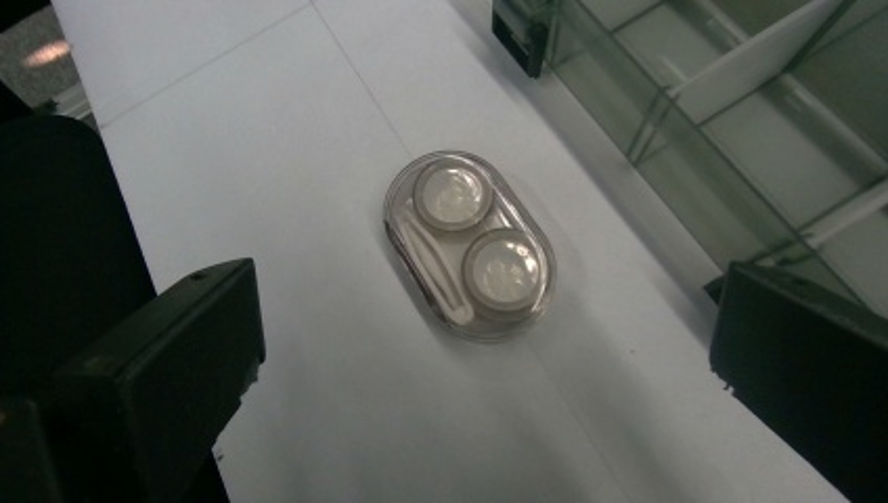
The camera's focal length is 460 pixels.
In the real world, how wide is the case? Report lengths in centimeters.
4.0

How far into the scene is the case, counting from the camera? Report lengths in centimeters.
13.9

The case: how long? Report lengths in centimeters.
6.2

